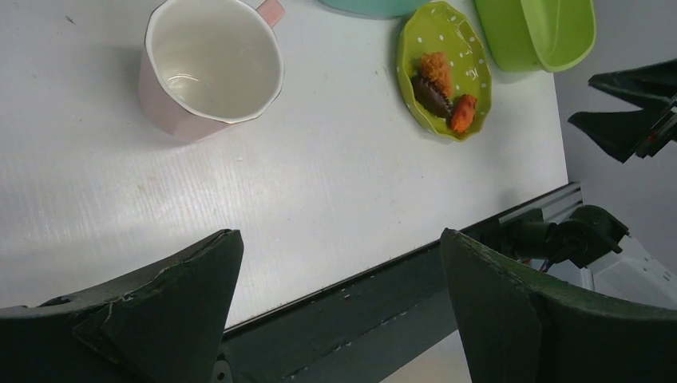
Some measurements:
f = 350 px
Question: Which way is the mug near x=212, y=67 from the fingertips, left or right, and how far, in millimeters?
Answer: Looks like 106 mm to the left.

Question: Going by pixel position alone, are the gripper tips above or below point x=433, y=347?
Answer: The gripper tips appear above point x=433, y=347 in the picture.

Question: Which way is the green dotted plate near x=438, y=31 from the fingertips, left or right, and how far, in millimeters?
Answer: Looks like 136 mm to the right.

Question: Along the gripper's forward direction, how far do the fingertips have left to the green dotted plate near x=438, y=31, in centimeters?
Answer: About 41.5 cm.

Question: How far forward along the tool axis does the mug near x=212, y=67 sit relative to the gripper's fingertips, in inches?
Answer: About 7.0 in.

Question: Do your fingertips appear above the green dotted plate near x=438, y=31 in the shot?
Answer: No.

